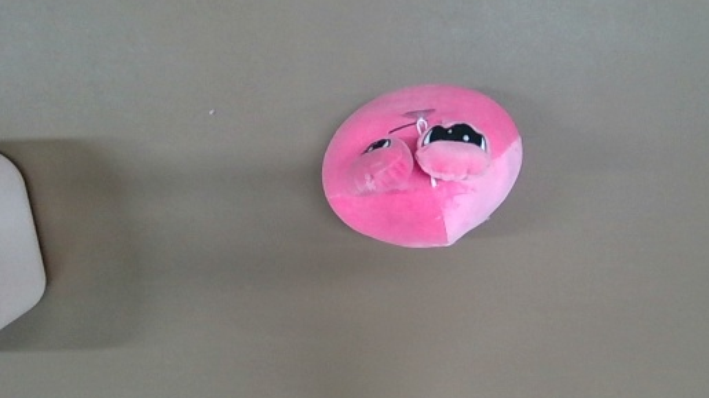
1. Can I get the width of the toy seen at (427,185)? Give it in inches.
7.2 inches
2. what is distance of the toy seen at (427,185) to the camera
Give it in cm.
43.4 centimetres
